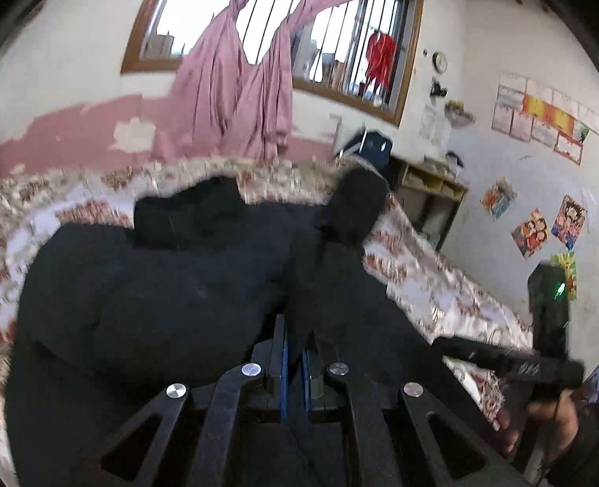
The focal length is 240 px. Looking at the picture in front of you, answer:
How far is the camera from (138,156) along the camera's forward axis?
0.926m

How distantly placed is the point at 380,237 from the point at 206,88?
97.5 cm

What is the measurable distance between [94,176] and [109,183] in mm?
105

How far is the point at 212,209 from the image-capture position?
42.3cm

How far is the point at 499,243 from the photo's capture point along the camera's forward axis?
157.9 cm

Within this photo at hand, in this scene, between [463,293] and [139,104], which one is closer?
[463,293]

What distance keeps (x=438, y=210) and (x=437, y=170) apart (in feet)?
1.785

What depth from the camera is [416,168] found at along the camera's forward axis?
1322 mm

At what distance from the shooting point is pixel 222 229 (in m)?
0.401

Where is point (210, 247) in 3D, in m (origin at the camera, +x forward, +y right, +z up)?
(0.367, -0.141, -0.004)

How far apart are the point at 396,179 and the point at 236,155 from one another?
88.1 centimetres

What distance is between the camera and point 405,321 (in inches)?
11.98

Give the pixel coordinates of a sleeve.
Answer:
(358, 199)

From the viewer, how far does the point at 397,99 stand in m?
1.443

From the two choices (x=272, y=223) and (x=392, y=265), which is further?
(x=392, y=265)

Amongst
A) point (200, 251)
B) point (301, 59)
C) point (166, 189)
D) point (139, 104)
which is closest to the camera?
point (200, 251)

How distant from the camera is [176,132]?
94.5 centimetres

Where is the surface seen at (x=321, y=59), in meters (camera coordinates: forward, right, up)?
(1.133, 0.141, 1.099)

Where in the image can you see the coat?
[158, 281]
